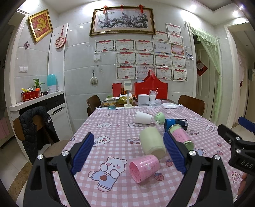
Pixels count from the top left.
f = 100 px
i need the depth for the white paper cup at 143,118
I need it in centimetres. 53 centimetres
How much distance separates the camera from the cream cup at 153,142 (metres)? 0.28 metres
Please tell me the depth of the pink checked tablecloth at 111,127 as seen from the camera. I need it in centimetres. 51 centimetres
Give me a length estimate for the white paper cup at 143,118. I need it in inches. 4 inches
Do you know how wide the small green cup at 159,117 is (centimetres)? 7 centimetres
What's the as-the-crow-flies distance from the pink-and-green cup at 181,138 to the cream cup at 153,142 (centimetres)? 10 centimetres
